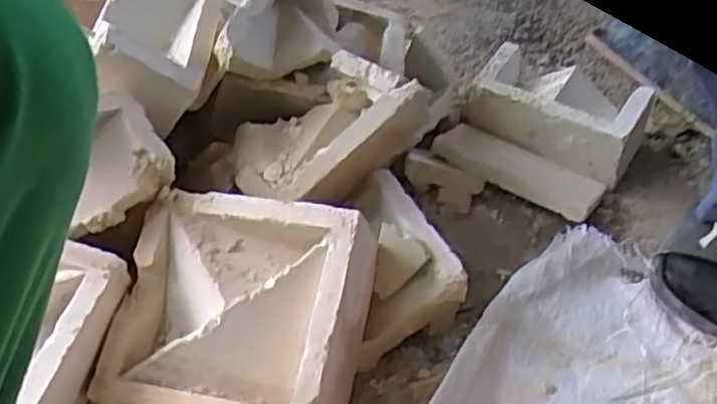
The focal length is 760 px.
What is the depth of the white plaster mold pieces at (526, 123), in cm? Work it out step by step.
Edges: (470, 86), (631, 160)
True size ≈ 22.4 cm
Size in the image = sqrt((631 - 470)^2 + (160 - 86)^2) = 177 px
Depth = focal length * true size / size in the image = 760 * 22.4 / 177 = 96.2 cm
